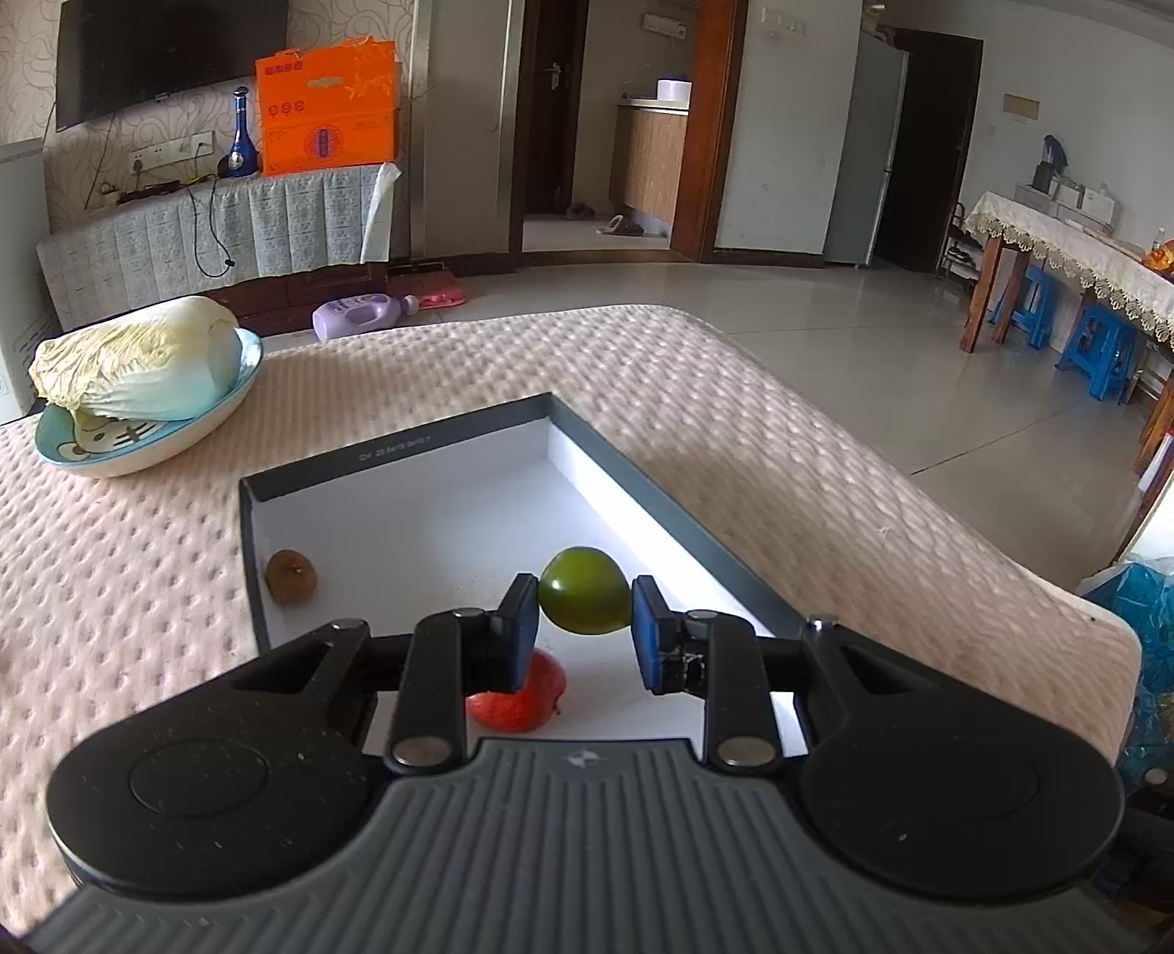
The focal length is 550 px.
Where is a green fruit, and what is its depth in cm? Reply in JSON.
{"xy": [585, 594], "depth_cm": 13.8}
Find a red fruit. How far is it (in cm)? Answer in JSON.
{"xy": [523, 710], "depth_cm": 16.7}
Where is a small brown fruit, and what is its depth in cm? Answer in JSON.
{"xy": [291, 577], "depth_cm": 20.8}
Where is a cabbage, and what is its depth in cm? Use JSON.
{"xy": [169, 359], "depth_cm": 27.5}
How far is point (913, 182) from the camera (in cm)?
305.2
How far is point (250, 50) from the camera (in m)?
1.164
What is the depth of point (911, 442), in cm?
137.8
